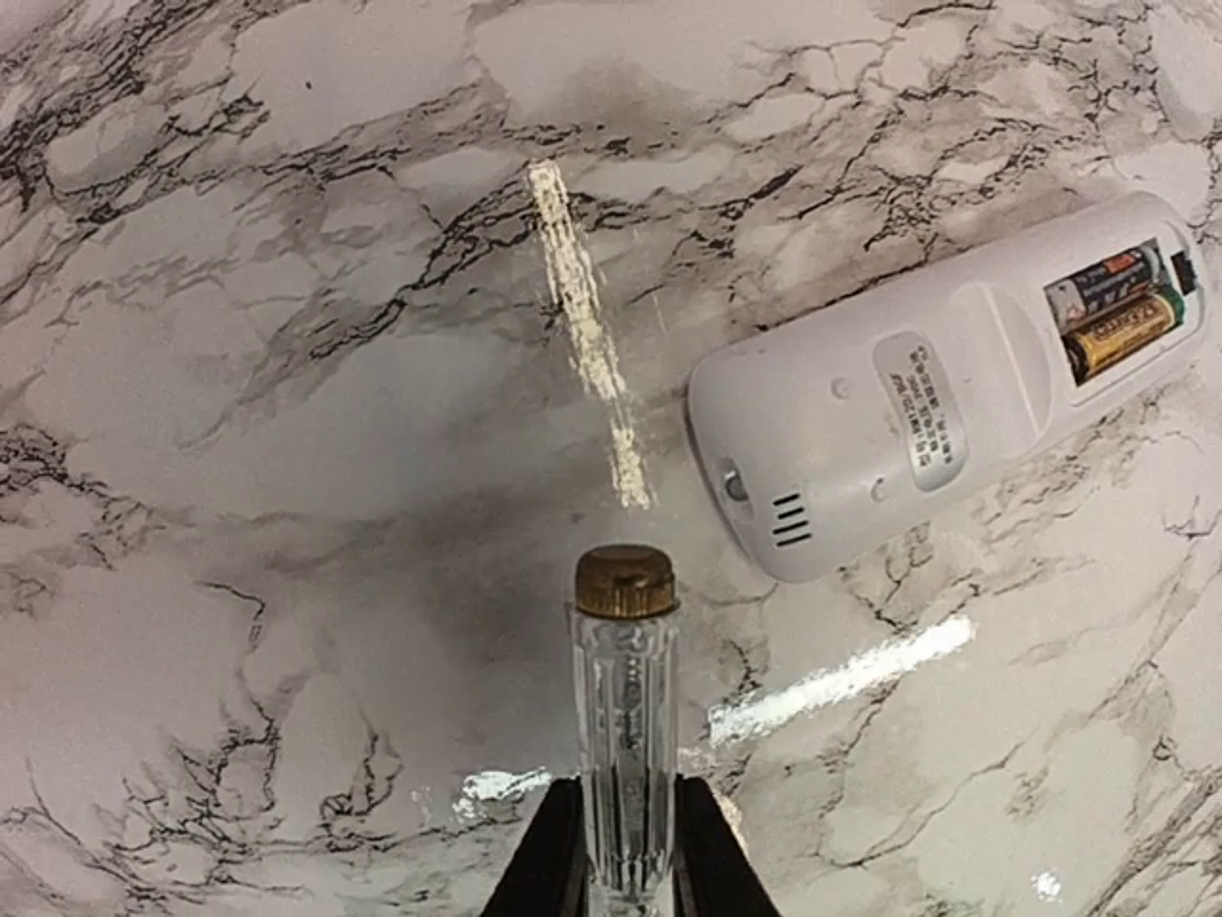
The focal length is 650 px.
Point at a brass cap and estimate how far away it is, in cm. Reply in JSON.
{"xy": [625, 581], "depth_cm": 8.2}
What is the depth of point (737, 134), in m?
0.119
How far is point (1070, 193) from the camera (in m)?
0.126
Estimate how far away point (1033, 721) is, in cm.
13.2
